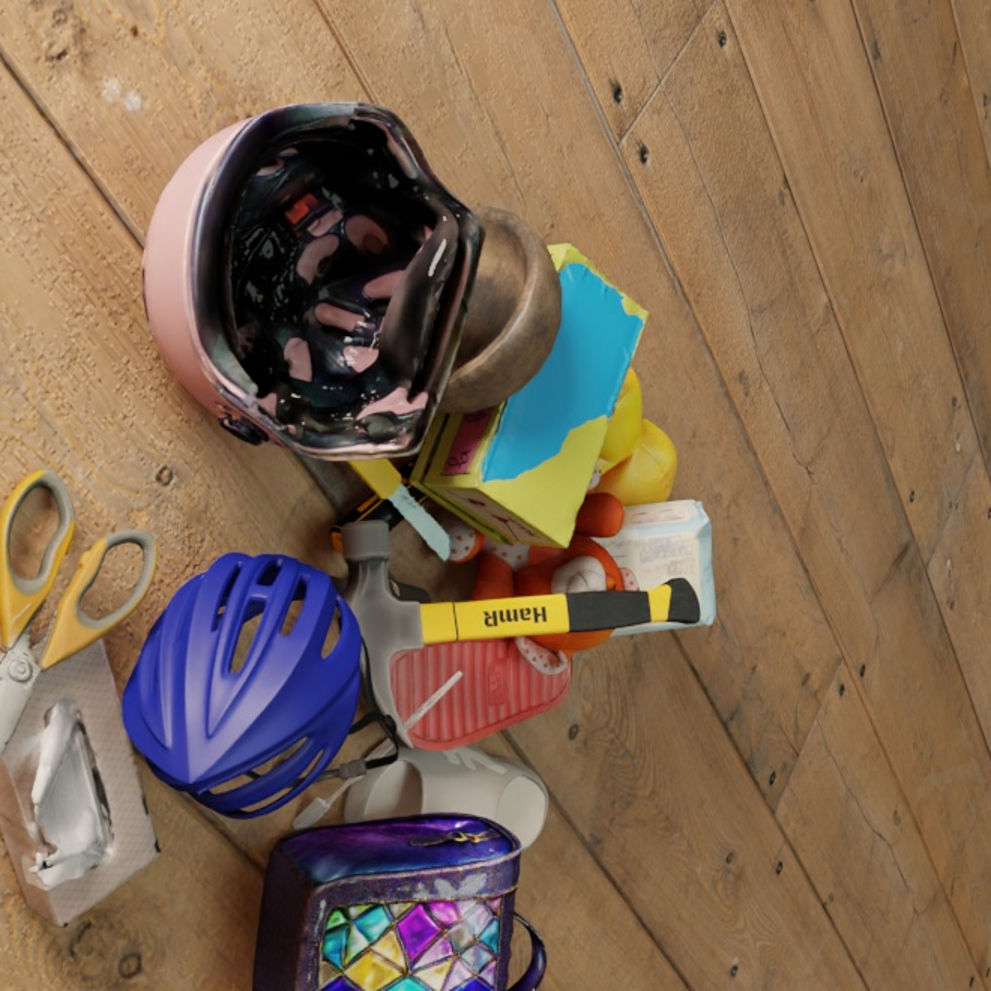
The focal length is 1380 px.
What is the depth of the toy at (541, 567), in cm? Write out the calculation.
Edge pixels: (591, 491), (591, 648)
Real span parallel to the image plane ~ 13.5 cm
Span in the image = 648 - 491 = 157 px
Depth = focal length * real span / span in the image = 1380 * 13.5 / 157 = 118.7 cm
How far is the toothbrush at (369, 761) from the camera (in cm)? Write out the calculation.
Edge pixels: (292, 828), (461, 672)
Real span parallel to the image plane ~ 18.0 cm
Span in the image = sqrt((461 - 292)**2 + (828 - 672)**2) = 230 px
Depth = focal length * real span / span in the image = 1380 * 18.0 / 230 = 108.0 cm
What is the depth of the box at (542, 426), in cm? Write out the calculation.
Edge pixels: (624, 294), (475, 528)
Real span parallel to the image plane ~ 22.3 cm
Span in the image = sqrt((624 - 475)**2 + (528 - 294)**2) = 277 px
Depth = focal length * real span / span in the image = 1380 * 22.3 / 277 = 111.1 cm
